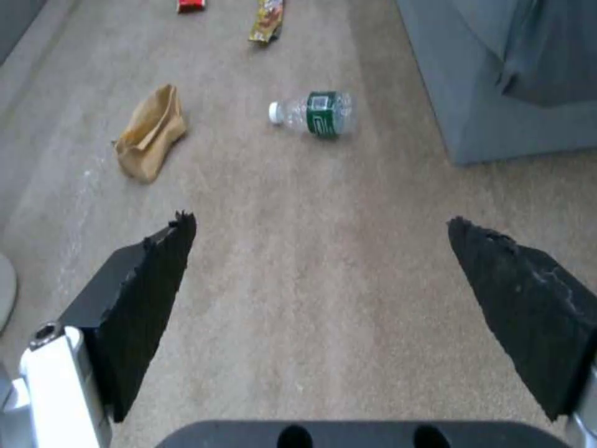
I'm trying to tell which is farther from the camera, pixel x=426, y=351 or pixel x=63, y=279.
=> Pixel x=63, y=279 is the more distant one.
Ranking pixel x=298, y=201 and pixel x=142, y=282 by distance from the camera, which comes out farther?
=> Pixel x=298, y=201 is the more distant one.
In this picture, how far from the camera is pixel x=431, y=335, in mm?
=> Depth: 410 millimeters.
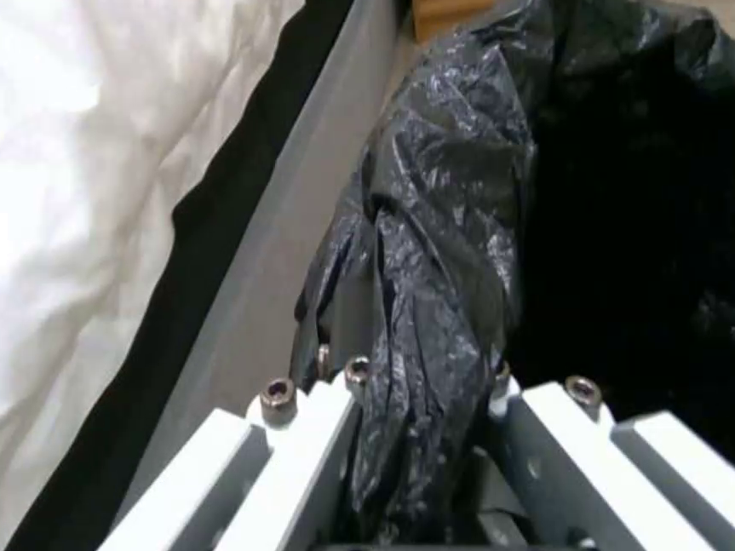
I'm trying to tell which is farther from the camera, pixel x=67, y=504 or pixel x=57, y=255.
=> Pixel x=67, y=504 is the more distant one.
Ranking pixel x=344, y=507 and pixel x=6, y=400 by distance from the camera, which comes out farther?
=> Pixel x=6, y=400 is the more distant one.
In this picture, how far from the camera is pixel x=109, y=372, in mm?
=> Depth: 309 millimeters.
